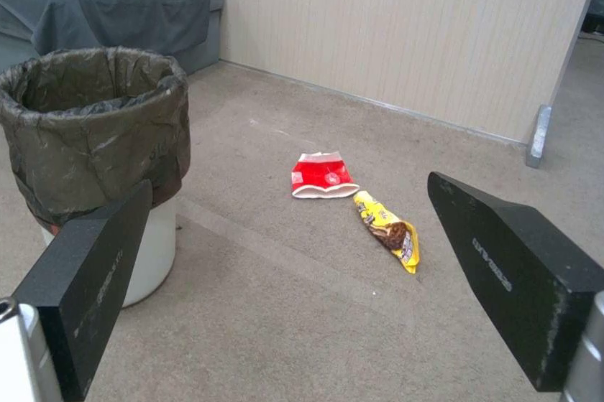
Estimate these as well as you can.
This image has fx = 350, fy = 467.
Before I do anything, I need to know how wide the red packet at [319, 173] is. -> I'd say 5.9 in.
